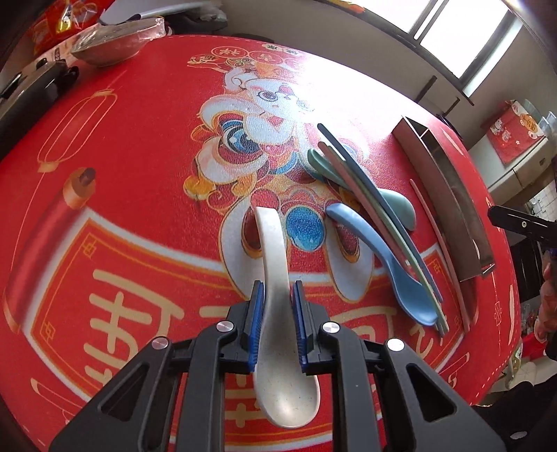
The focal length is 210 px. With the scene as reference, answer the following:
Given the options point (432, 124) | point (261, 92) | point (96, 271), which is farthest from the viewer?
point (432, 124)

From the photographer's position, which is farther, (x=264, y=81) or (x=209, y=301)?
(x=264, y=81)

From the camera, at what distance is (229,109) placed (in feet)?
0.694

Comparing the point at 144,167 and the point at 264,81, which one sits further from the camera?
the point at 264,81

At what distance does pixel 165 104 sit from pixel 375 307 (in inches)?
11.76

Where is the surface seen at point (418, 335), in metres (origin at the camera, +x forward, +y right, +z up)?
(0.156, 0.137, -0.100)

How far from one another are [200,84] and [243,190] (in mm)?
187

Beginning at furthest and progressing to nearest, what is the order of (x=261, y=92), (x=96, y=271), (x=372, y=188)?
(x=261, y=92), (x=372, y=188), (x=96, y=271)

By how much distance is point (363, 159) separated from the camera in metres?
0.237

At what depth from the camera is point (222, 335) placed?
0.242 feet

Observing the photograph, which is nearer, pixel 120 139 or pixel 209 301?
pixel 209 301

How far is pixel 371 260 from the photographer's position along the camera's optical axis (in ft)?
0.575

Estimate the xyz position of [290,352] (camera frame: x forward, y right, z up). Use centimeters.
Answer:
(10.6, 0.8, -6.7)

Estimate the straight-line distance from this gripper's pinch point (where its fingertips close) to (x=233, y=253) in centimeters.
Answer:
3.8

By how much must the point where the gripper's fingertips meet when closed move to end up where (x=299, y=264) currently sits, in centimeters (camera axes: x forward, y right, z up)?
(2.5, 1.7, 1.1)

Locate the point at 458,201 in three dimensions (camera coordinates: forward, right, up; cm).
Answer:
(26.3, 30.8, 5.1)

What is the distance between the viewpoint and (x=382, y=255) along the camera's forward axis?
0.157 m

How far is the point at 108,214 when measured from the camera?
12.8cm

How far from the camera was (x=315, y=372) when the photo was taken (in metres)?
0.067

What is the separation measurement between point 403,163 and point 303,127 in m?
0.164

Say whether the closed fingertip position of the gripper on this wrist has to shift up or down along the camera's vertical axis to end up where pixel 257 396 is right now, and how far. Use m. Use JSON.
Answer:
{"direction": "down", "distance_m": 0.055}

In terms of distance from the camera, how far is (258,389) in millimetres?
92

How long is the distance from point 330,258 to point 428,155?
0.234m

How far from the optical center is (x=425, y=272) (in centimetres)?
16.7

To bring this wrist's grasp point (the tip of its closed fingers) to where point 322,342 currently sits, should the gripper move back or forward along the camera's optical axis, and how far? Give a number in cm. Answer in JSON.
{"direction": "back", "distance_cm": 5.6}

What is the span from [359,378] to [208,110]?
0.257 m

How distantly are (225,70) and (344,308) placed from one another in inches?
13.80
